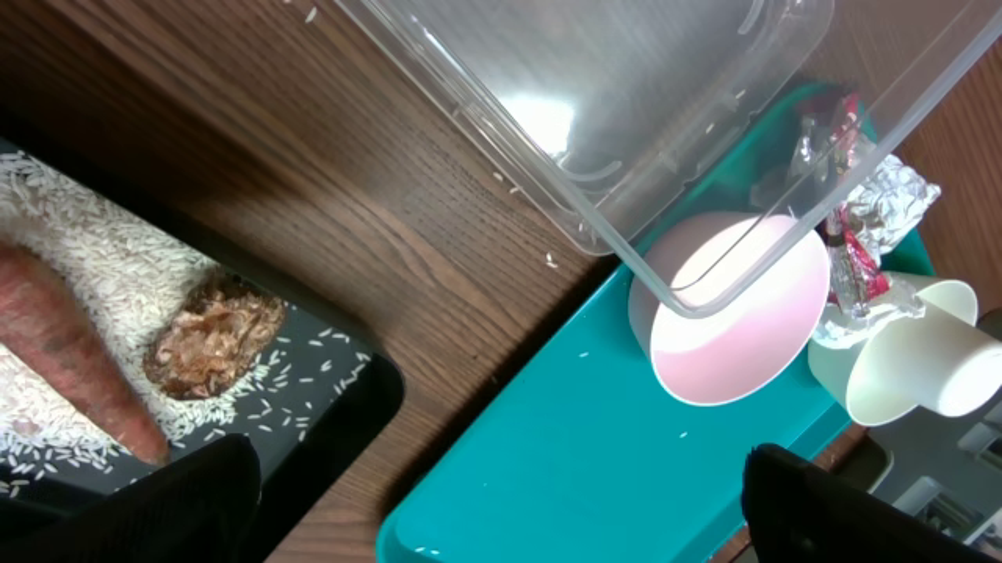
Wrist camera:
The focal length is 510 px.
To slide the brown chunk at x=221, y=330 away from the centre of the photo, which side of it should you push on, left or right?
(A) left
(B) right
-> B
When adding a border on one side to centre the brown chunk, which side gets the border, right or left?
(A) right
(B) left
-> B
